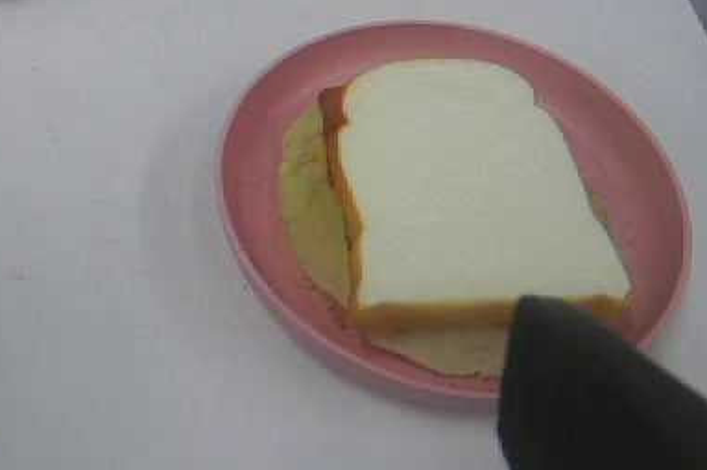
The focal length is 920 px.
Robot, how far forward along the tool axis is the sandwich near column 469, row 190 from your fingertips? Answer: 25.0 cm.
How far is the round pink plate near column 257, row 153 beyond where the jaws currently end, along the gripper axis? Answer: 30.7 cm.
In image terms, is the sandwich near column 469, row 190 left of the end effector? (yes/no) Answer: No.
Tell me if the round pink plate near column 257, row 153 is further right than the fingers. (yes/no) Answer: Yes.
